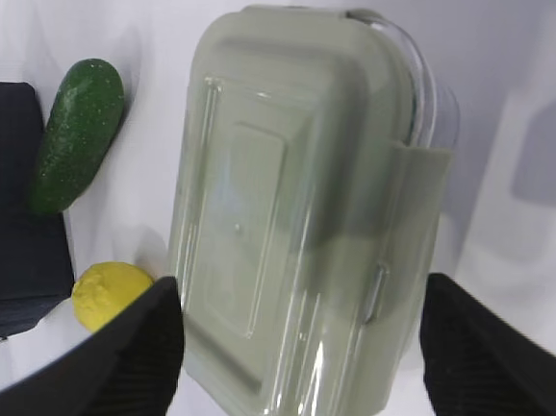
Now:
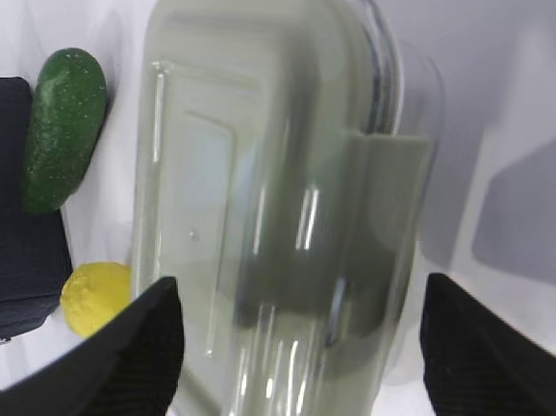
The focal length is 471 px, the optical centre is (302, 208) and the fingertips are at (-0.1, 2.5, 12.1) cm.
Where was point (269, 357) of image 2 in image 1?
[312, 334]
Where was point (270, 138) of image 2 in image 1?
[322, 148]
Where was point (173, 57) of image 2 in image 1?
[225, 75]
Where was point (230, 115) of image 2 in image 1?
[282, 127]
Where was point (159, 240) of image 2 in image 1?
[202, 234]
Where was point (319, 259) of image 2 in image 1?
[362, 248]
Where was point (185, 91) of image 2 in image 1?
[236, 105]
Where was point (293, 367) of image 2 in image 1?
[333, 342]
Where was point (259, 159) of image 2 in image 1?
[310, 164]
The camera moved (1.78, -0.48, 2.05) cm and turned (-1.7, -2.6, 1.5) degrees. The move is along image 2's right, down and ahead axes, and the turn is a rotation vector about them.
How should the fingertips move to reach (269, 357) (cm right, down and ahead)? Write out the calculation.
In image 1: (312, 334)
Lens distortion: small
Without the rotation = (312, 334) rotated by (1.7, 2.6, -1.5) degrees = (336, 319)
Shift in x = 336 − 269 = 67 px
Pixels from centre = 336 − 302 = 34 px
Depth = (focal length × move right − pixels from centre × move ahead) / shift = (471 × 1.78 − 34 × 2.05) / 67 = (838.38 − 69.7) / 67 = 768.68 / 67 = 11.5 cm
Right of the camera = (x − centre x) × depth / focal length = (269 − 302) × 11.5 / 471 = -0.8 cm
Down from the camera = (y − centre y) × depth / focal length = (357 − 208) × 11.5 / 471 = 3.6 cm
Offset = (right, down, depth) − fingertips = (-0.8, 3.6, 11.5) − (-0.1, 2.5, 12.1) = (-0.7, 1.1, -0.6) cm
If I closed now, would that point be between the fingertips? yes
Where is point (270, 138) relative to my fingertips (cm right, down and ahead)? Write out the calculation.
In image 1: (322, 148)
Lens distortion: small
Without the rotation = (322, 148) rotated by (1.7, 2.6, -1.5) degrees = (342, 133)
Shift in x = 342 − 270 = 72 px
Pixels from centre = 342 − 302 = 40 px
Depth = (focal length × move right − pixels from centre × move ahead) / shift = (471 × 1.78 − 40 × 2.05) / 72 = (838.38 − 82) / 72 = 756.38 / 72 = 10.5 cm
Right of the camera = (x − centre x) × depth / focal length = (270 − 302) × 10.5 / 471 = -0.7 cm
Down from the camera = (y − centre y) × depth / focal length = (138 − 208) × 10.5 / 471 = -1.6 cm
Offset = (right, down, depth) − fingertips = (-0.7, -1.6, 10.5) − (-0.1, 2.5, 12.1) = (-0.6, -4.1, -1.6) cm
If I closed now, would that point be between the fingertips? no
